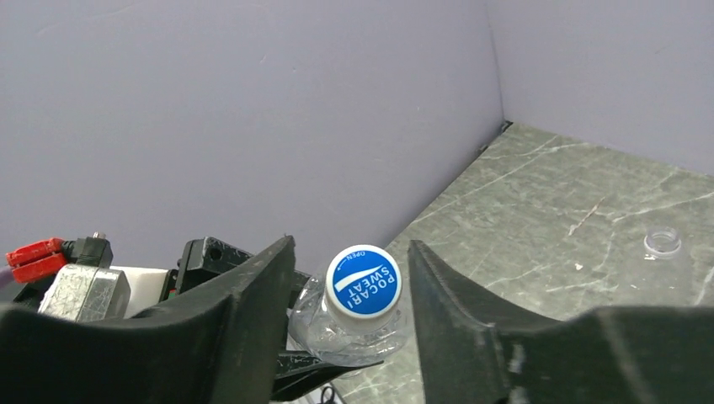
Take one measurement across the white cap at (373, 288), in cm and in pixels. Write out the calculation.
True size ≈ 2.8 cm
Edge pixels: (326, 288), (401, 288)
Size in pixels = 401 - 326 = 75 px
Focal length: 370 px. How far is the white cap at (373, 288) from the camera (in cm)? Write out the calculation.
Distance from the camera = focal length * true size / size in pixels = 370 * 2.8 / 75 = 13.8 cm
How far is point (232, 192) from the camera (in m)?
0.590
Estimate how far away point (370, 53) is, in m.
0.638
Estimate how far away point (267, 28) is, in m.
0.529
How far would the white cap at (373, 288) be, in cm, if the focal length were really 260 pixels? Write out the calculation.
Distance from the camera = focal length * true size / size in pixels = 260 * 2.8 / 75 = 9.7 cm
